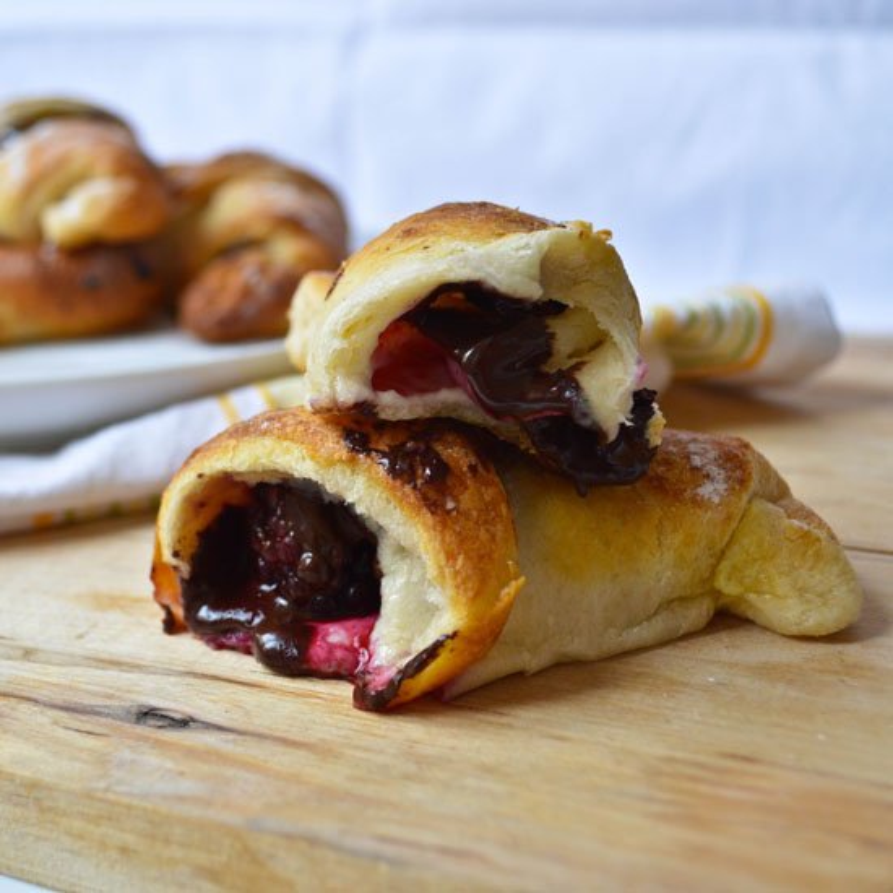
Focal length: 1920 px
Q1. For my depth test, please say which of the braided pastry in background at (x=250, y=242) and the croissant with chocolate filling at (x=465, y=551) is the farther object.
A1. braided pastry in background

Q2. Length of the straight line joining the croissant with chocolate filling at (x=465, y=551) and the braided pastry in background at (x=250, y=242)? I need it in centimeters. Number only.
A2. 20.2

